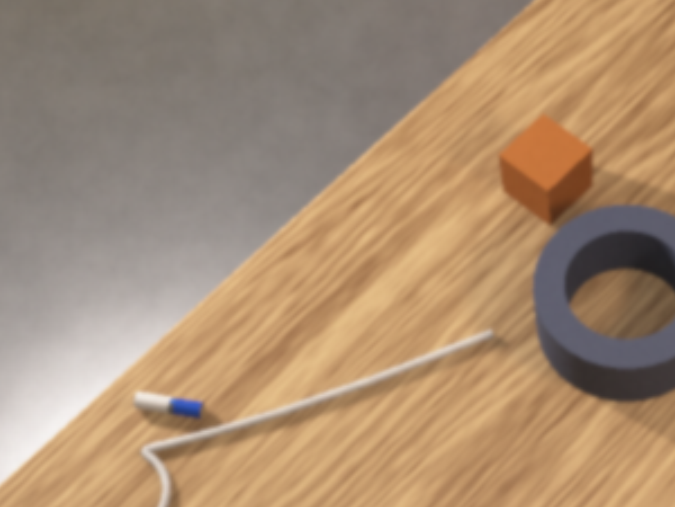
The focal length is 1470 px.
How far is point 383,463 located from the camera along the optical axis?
903 millimetres

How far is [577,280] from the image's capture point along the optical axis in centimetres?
93.0

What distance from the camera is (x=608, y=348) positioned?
0.864 meters

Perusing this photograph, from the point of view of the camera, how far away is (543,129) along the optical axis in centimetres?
95.7
